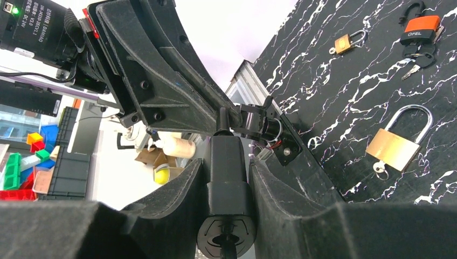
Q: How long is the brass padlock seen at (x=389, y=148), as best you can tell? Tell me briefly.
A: It's about 0.13 metres long.
